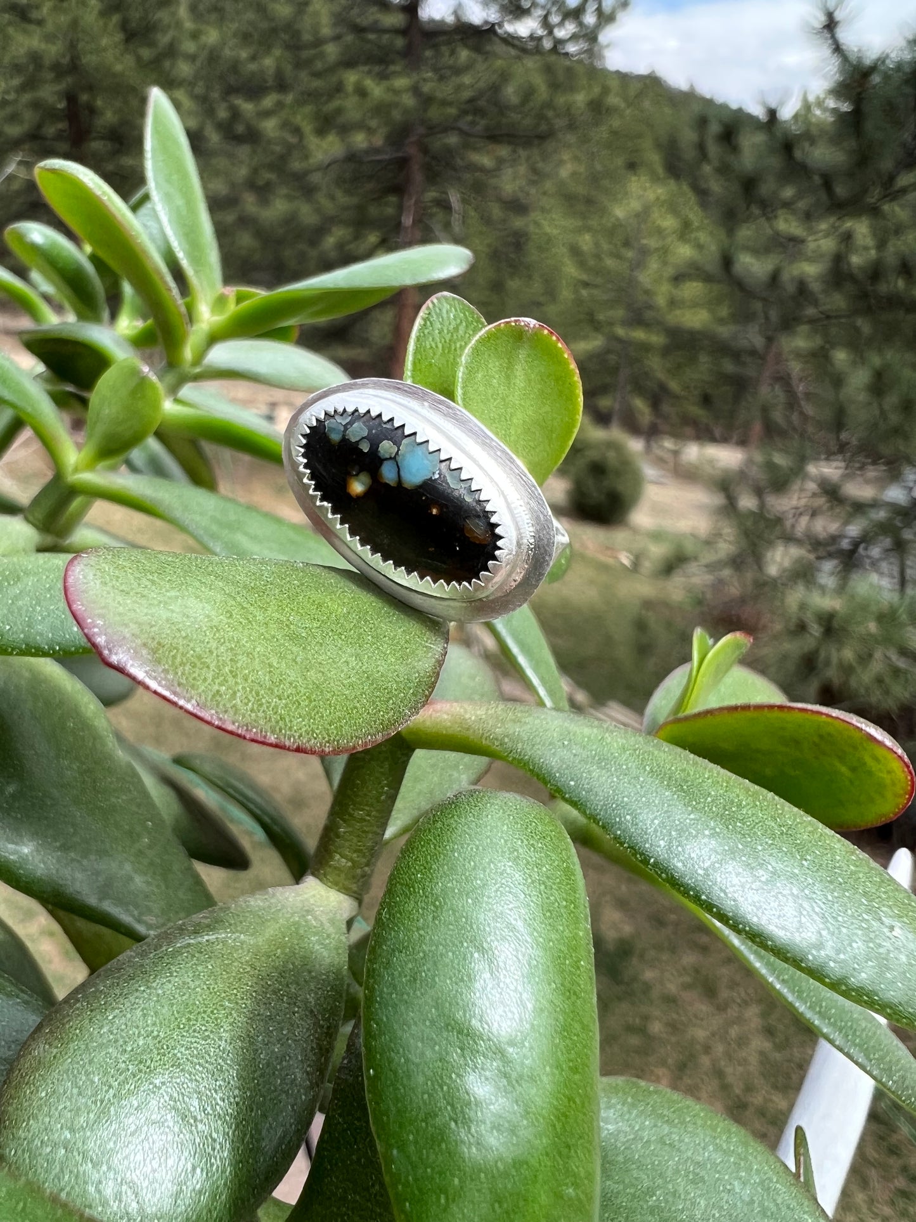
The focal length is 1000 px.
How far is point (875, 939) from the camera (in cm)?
7.0
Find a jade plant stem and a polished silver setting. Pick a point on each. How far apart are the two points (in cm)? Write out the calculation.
Jade plant stem: pixel (361, 817), depth ≈ 9.8 cm
Polished silver setting: pixel (462, 458), depth ≈ 8.3 cm
Offset in the image plane ≈ 3.4 cm
Depth offset = 9.8 − 8.3 = 1.5 cm
Total distance = √(offset in the image plane² + depth offset²) = √(3.4² + 1.5²) = 3.7 cm
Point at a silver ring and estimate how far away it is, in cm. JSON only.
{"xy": [420, 498], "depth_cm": 8.5}
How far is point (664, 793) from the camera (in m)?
0.077
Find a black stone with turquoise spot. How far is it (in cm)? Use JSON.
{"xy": [399, 498], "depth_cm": 8.6}
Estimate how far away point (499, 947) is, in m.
0.072
